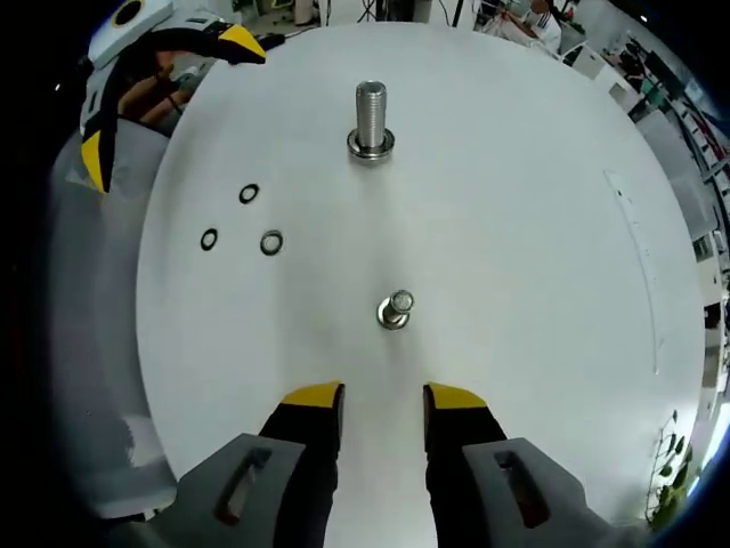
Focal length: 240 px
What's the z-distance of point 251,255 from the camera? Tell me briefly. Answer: 16 centimetres.
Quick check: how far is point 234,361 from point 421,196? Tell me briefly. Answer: Estimated: 18 centimetres.
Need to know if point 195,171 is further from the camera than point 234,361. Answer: yes
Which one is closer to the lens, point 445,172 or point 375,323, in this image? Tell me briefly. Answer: Point 375,323.
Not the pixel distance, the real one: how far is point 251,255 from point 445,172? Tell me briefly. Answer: I'd say 16 centimetres.
